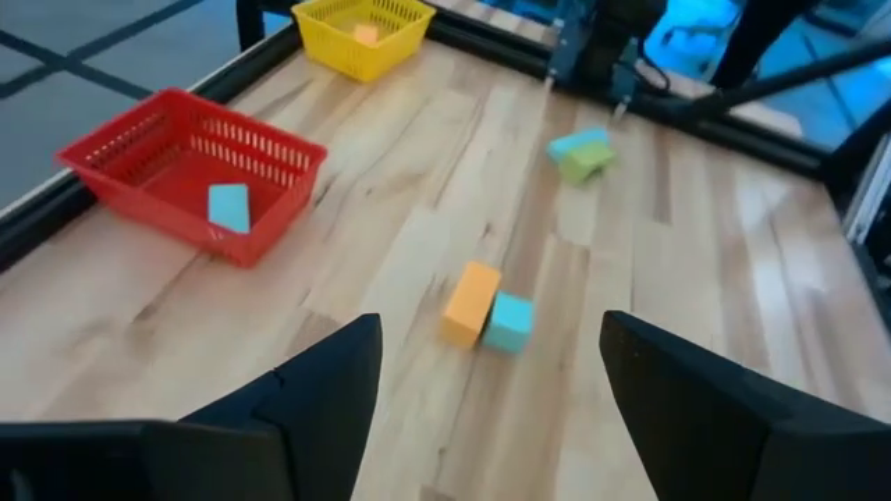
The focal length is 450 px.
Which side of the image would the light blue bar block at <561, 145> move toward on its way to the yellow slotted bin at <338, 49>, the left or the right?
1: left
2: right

1: left

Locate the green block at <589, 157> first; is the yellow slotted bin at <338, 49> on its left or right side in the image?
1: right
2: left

2: left

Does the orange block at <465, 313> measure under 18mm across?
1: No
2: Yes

1: No

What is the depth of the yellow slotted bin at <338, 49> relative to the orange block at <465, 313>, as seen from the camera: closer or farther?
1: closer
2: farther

2: farther

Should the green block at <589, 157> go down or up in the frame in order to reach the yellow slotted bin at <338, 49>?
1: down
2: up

2: up

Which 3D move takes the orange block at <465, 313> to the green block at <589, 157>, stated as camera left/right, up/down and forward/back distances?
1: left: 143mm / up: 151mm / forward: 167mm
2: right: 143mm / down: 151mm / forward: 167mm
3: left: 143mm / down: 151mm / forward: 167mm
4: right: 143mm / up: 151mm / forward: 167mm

4: right: 143mm / up: 151mm / forward: 167mm

